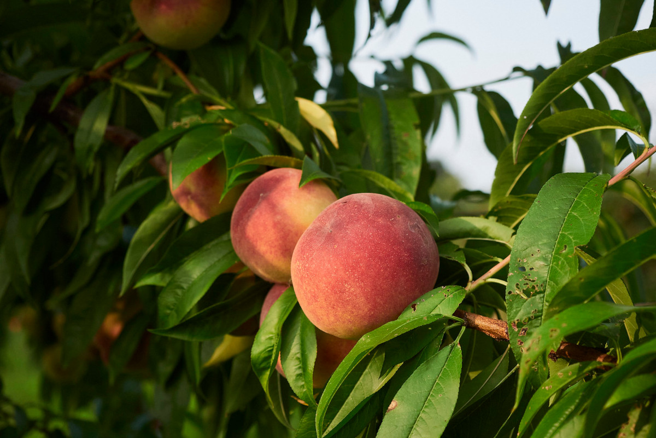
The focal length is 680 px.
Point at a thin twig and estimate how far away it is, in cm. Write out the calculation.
Pixel: (177, 72)
Edge pixels: (157, 51), (199, 94)
Size in the image = sqrt((199 - 157)^2 + (94 - 51)^2) = 60 px
True size: about 4.4 cm
Distance from the camera = focal length * true size / size in the image = 680 * 4.4 / 60 = 49.9 cm
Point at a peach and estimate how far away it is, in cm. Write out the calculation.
Pixel: (362, 264)
Edge pixels: (304, 311), (420, 218)
Size in the image = sqrt((420 - 304)^2 + (311 - 218)^2) = 149 px
True size: about 7.1 cm
Distance from the camera = focal length * true size / size in the image = 680 * 7.1 / 149 = 32.4 cm
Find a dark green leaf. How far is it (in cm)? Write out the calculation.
Pixel: (218, 317)
Edge pixels: (154, 333), (263, 297)
Size in the image = sqrt((263 - 154)^2 + (333 - 297)^2) = 115 px
True size: about 6.6 cm
Distance from the camera = focal length * true size / size in the image = 680 * 6.6 / 115 = 39.0 cm
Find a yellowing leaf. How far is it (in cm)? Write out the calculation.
Pixel: (318, 119)
Edge pixels: (298, 97), (338, 148)
Size in the image = sqrt((338 - 298)^2 + (148 - 97)^2) = 65 px
True size: about 4.2 cm
Distance from the camera = focal length * true size / size in the image = 680 * 4.2 / 65 = 43.9 cm
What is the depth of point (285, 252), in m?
0.38
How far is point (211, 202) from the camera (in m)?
0.43
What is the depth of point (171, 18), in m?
0.50
